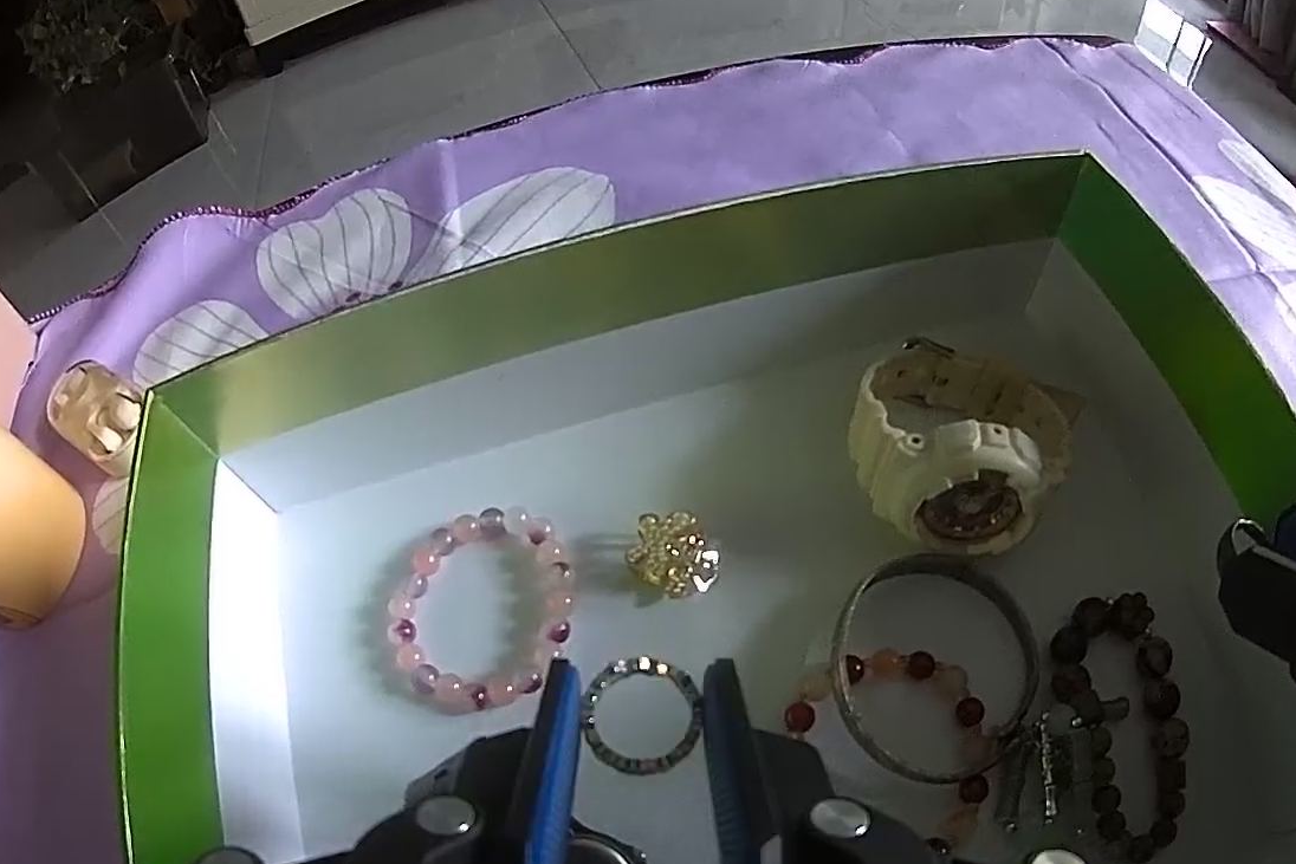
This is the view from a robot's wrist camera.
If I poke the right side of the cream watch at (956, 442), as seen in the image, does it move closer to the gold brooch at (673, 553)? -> yes
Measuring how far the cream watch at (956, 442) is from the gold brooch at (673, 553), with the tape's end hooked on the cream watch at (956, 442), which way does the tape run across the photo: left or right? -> left
